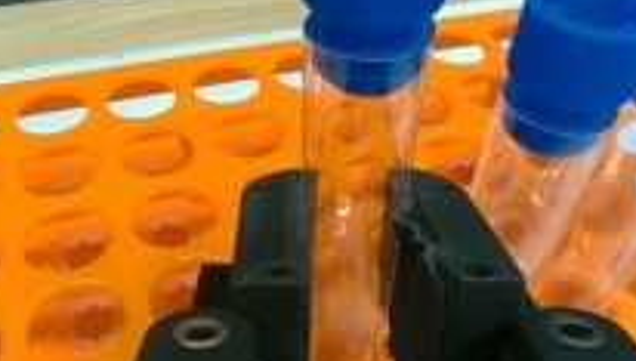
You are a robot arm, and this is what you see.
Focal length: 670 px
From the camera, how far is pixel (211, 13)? around 0.342 m
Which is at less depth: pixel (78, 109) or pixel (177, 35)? pixel (78, 109)
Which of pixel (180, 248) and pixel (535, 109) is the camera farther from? pixel (180, 248)
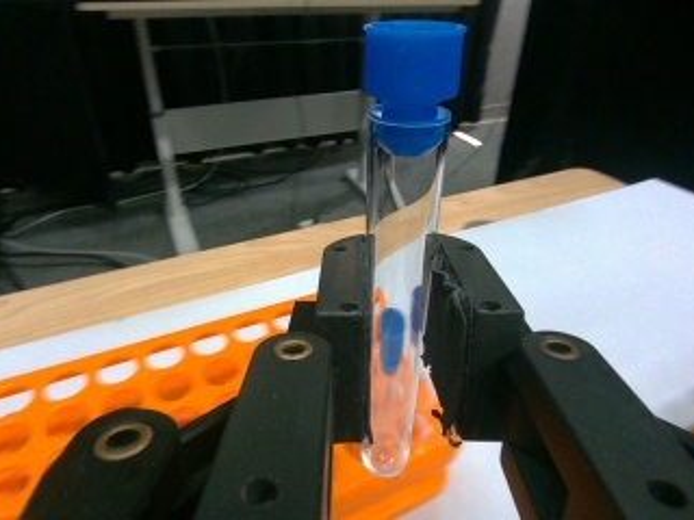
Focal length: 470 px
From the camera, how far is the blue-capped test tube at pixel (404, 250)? around 0.076 m
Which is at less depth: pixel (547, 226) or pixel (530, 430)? pixel (530, 430)
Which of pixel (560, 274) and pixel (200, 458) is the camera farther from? pixel (560, 274)
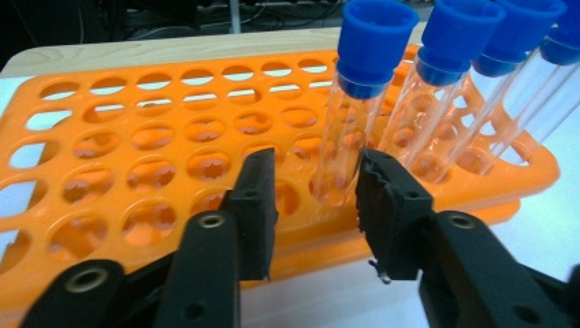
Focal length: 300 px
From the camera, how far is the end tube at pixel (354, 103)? around 0.071 m
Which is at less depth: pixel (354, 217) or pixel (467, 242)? pixel (467, 242)
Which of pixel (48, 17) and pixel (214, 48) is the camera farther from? pixel (48, 17)
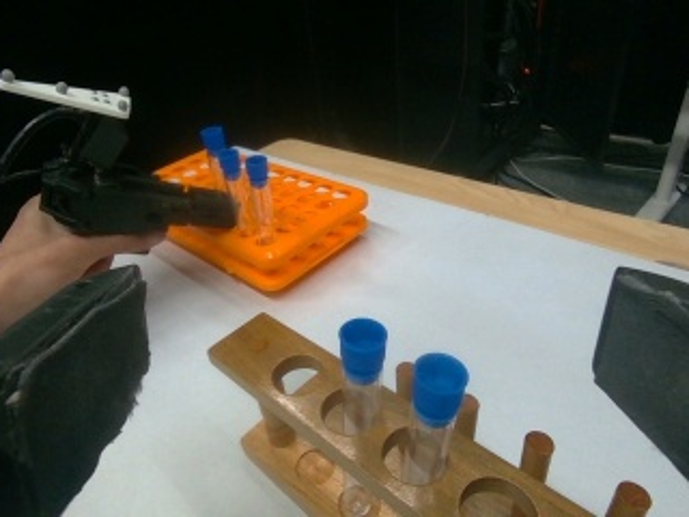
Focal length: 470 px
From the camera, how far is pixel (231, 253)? around 0.381 m
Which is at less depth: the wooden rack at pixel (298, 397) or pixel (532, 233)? the wooden rack at pixel (298, 397)
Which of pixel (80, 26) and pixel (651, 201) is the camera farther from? pixel (651, 201)
